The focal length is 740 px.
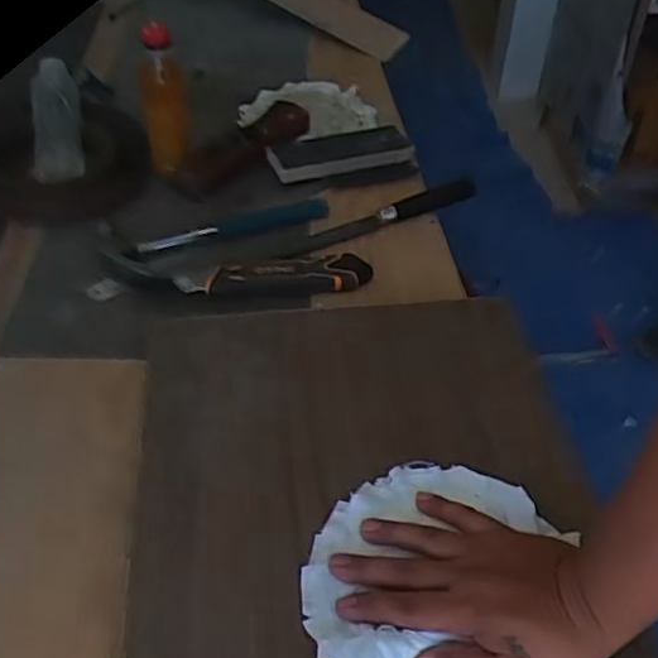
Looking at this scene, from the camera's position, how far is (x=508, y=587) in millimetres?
450

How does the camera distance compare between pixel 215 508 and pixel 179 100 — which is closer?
pixel 215 508

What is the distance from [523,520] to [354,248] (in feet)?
1.208

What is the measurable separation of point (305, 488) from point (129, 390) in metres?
0.189

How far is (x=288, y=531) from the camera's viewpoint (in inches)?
20.89

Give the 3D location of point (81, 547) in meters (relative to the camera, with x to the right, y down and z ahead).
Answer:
(-0.180, 0.159, 0.538)

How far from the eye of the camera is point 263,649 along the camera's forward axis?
0.463 metres

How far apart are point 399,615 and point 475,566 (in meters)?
0.057

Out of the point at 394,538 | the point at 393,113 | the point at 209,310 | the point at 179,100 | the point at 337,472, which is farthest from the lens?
the point at 393,113

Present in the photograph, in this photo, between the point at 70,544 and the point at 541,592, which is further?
the point at 70,544

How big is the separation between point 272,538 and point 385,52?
0.885 m

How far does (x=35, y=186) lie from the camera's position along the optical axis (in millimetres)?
825

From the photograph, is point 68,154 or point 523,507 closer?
point 523,507

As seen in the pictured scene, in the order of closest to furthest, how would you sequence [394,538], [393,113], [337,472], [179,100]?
[394,538] < [337,472] < [179,100] < [393,113]

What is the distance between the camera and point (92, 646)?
492 millimetres

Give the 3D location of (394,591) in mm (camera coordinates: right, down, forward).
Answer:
(42, 168, 472)

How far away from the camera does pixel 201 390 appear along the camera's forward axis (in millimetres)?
623

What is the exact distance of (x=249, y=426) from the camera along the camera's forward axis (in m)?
0.602

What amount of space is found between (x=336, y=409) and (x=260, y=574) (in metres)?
0.155

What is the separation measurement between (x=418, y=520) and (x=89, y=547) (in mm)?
240

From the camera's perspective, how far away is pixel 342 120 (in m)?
0.976

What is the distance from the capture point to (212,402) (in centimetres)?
61.5

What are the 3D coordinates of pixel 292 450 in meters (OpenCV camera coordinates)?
(-0.029, 0.097, 0.589)
